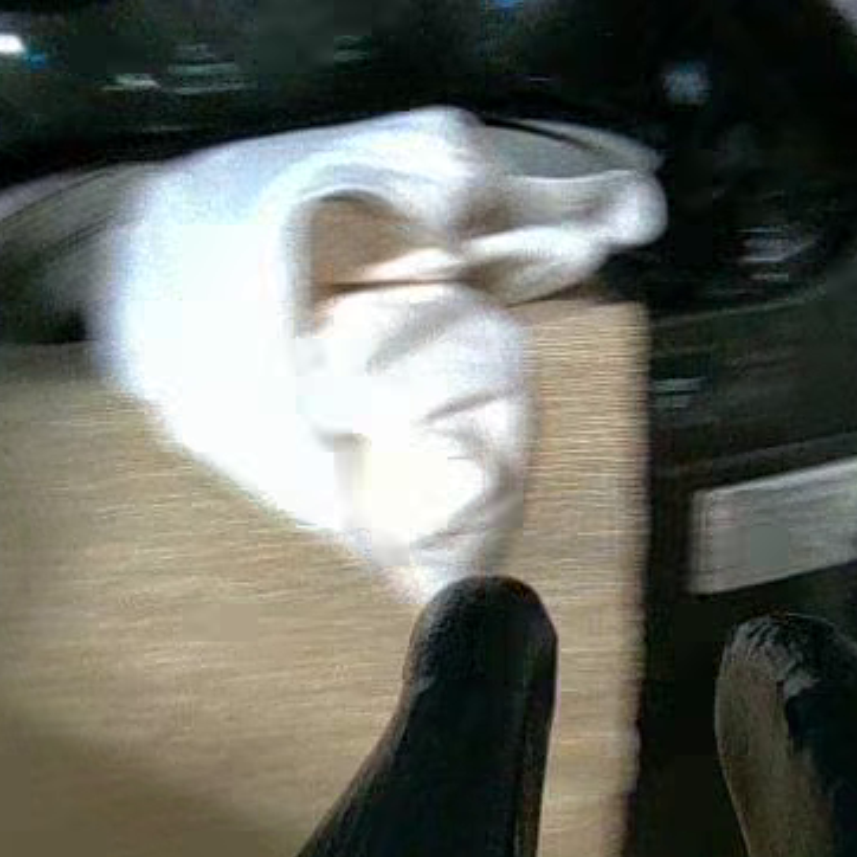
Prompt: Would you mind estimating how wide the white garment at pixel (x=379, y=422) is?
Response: approximately 12.1 cm

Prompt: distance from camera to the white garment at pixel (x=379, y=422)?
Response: approximately 28.9 cm

